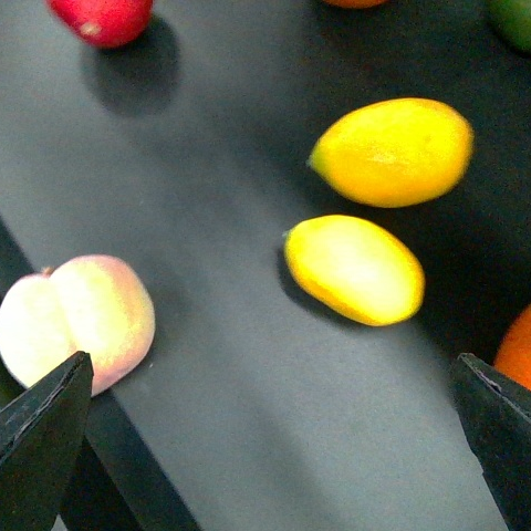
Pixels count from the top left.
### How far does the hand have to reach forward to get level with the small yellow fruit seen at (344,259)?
14.3cm or so.

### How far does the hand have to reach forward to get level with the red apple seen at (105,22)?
28.0cm or so.

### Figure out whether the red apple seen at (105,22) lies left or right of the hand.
For the red apple seen at (105,22), it's left.

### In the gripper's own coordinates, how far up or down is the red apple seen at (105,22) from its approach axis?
For the arm to point straight at the red apple seen at (105,22), its up/down shift in gripper coordinates is 6.7cm up.

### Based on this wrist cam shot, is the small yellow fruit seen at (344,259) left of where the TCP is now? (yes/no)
No.

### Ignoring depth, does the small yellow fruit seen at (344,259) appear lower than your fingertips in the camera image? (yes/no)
No.

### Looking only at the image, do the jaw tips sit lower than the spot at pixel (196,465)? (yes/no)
No.

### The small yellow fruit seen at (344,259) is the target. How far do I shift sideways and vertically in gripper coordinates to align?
The gripper should go 5.5cm to the right and 4.9cm down.

